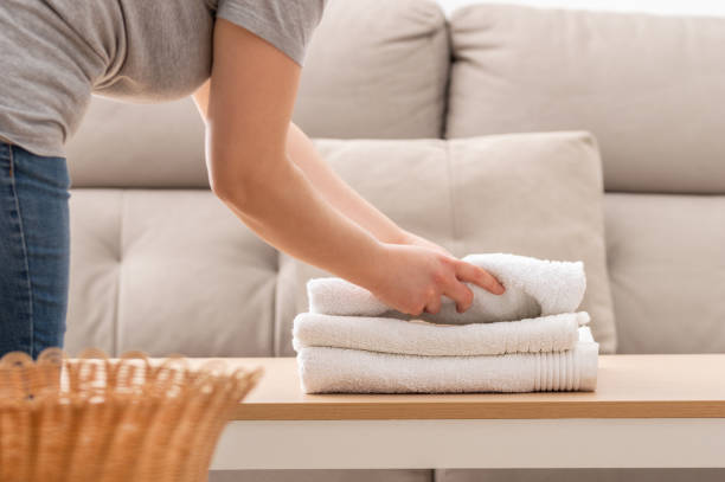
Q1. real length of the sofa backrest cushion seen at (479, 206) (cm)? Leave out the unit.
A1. 58

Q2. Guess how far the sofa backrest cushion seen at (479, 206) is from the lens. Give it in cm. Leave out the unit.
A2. 218

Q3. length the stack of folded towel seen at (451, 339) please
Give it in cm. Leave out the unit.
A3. 37

